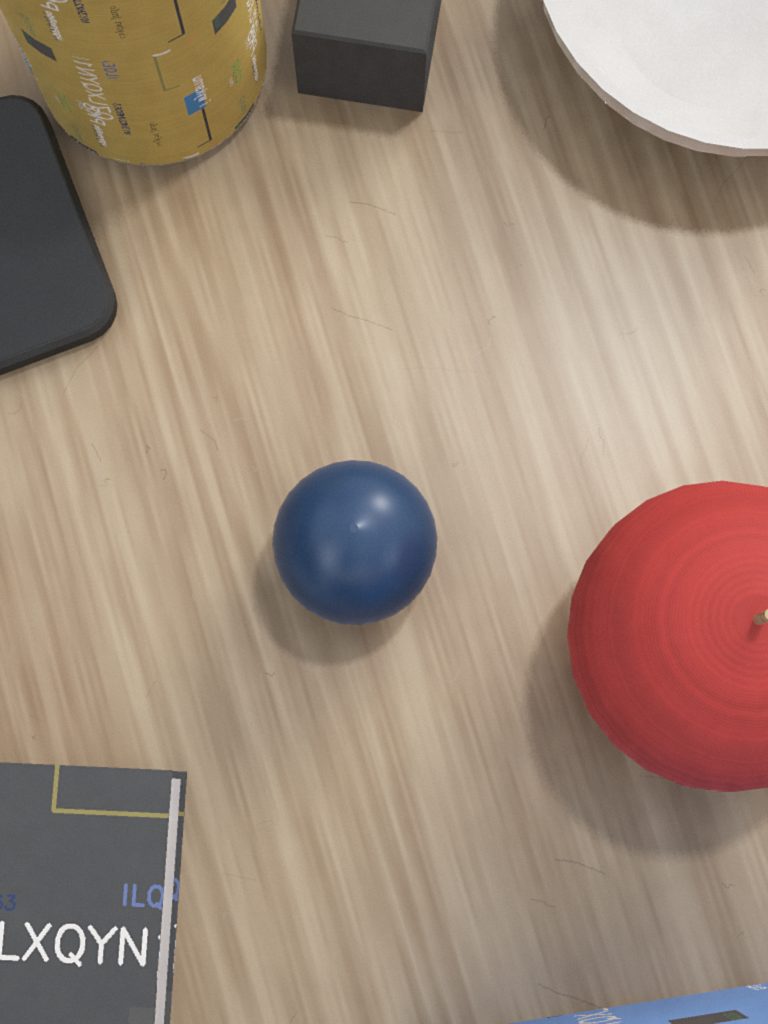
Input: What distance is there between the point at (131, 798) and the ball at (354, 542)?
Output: 83 millimeters.
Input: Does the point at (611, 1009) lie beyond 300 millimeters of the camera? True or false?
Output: True.
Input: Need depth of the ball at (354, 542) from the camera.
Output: 369 millimeters.
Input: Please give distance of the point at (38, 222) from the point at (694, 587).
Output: 209 millimeters.
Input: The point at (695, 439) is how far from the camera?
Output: 418 millimeters.
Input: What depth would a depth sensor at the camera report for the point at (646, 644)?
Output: 344 millimeters.
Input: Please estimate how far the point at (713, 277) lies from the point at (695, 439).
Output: 48 millimeters.
